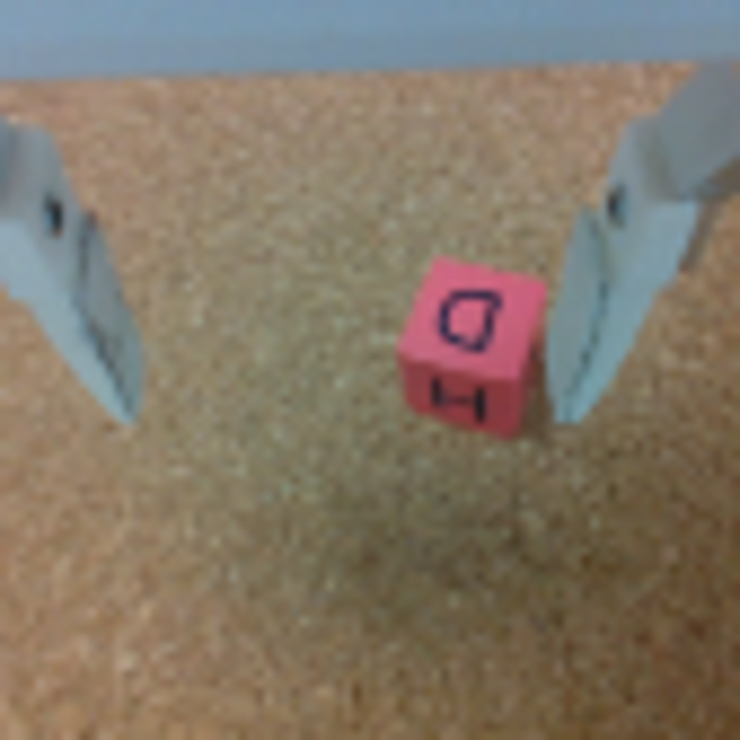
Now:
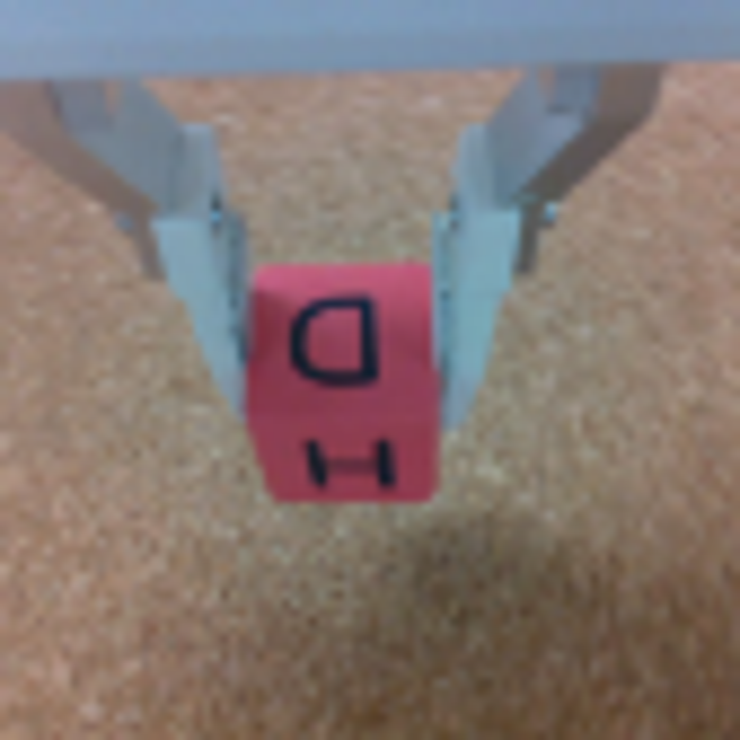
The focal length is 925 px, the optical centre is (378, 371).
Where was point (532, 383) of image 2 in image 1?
[387, 259]
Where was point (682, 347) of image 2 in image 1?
[493, 191]
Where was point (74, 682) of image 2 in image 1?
[101, 641]
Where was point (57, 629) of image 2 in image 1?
[63, 607]
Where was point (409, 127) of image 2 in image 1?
[190, 80]
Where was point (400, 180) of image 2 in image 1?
[202, 128]
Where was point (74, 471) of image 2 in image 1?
[13, 474]
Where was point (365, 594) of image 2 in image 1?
[322, 472]
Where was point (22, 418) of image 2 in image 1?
out of view
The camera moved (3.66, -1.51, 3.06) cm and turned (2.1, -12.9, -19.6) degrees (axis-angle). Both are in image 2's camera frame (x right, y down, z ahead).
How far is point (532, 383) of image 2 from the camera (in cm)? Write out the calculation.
Match in image 1: (387, 259)
Lens distortion: small
With the camera's turn undone = (387, 259) rotated by (-2.1, 12.9, 19.6) degrees = (628, 336)
Shift in x = 628 - 532 = 96 px
Pixels from centre = 628 - 378 = 250 px
Depth = (focal length * move right - pixels from centre * move ahead) / shift = (925 * 3.66 - 250 * 3.06) / 96 = (3385.5 - 765) / 96 = 2620.5 / 96 = 27.3 cm
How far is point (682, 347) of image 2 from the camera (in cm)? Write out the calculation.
Match in image 1: (493, 191)
Lens distortion: small
With the camera's turn undone = (493, 191) rotated by (-2.1, 12.9, 19.6) degrees = (762, 304)
Shift in x = 762 - 682 = 80 px
Pixels from centre = 762 - 378 = 384 px
Depth = (focal length * move right - pixels from centre * move ahead) / shift = (925 * 3.66 - 384 * 3.06) / 80 = (3385.5 - 1175.04) / 80 = 2210.46 / 80 = 27.6 cm
